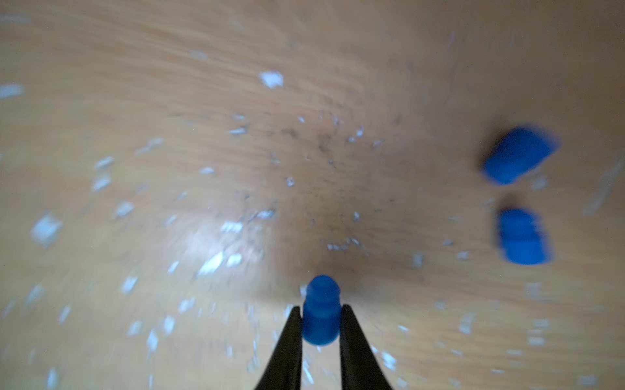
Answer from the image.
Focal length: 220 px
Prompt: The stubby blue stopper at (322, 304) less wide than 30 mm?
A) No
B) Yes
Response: B) Yes

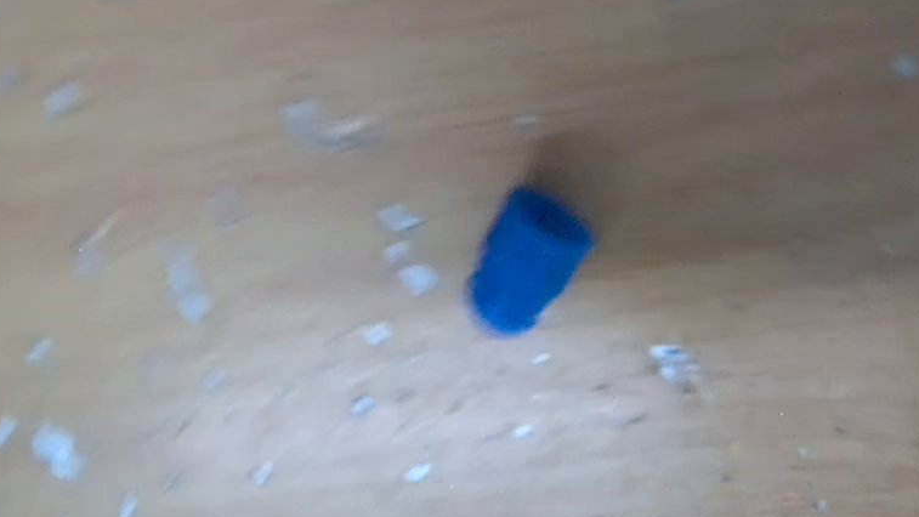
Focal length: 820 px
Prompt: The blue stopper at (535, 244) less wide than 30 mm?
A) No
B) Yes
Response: B) Yes

